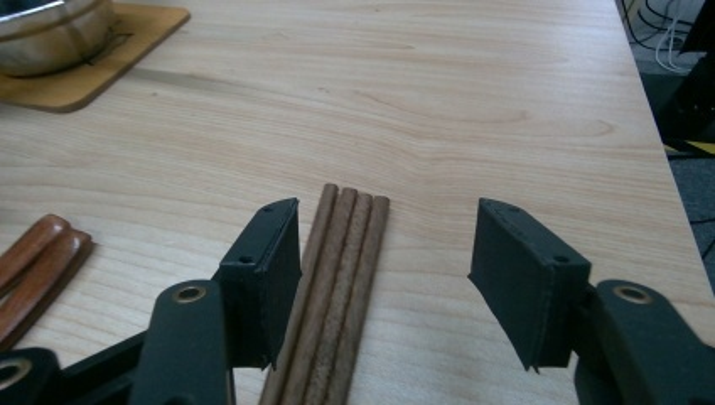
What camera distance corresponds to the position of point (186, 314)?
6.1cm

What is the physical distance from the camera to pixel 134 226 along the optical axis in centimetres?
16.7

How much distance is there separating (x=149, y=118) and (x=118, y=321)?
128 mm

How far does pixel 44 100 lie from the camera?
0.230 metres

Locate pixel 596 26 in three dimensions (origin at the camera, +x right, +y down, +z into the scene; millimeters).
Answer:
(168, -123, 254)

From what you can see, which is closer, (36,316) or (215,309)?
(215,309)

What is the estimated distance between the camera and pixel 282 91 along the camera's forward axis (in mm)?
226

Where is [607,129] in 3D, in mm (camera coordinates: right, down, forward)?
(131, -38, 188)

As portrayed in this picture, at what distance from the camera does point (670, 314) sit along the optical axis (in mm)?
61

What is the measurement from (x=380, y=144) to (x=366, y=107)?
1.28 inches

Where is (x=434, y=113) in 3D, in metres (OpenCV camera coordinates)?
(0.043, -0.049, 0.204)

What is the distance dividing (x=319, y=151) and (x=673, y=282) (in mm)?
159

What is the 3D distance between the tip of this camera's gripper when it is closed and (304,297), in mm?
45

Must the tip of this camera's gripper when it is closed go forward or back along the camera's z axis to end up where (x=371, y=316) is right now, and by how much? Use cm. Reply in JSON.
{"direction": "forward", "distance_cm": 2.2}

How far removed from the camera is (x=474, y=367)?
4.79 inches

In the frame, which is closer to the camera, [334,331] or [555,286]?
[555,286]

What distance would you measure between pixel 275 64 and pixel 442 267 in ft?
0.588

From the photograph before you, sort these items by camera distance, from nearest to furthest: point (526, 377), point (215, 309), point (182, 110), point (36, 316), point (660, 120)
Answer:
point (215, 309) < point (526, 377) < point (36, 316) < point (182, 110) < point (660, 120)

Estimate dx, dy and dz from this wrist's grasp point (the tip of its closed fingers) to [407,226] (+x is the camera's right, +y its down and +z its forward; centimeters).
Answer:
(1.3, 0.4, 4.6)

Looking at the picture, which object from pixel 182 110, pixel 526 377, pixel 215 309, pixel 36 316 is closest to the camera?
pixel 215 309

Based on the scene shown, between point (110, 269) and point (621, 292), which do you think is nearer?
point (621, 292)

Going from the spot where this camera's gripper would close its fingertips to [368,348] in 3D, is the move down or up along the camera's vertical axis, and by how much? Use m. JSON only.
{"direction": "down", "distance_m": 0.044}

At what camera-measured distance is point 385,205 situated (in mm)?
157

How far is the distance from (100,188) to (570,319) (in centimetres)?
20.8

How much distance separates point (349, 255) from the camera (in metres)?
0.141

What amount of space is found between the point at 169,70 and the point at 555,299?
10.62 inches

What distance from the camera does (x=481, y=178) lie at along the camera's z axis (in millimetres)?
173
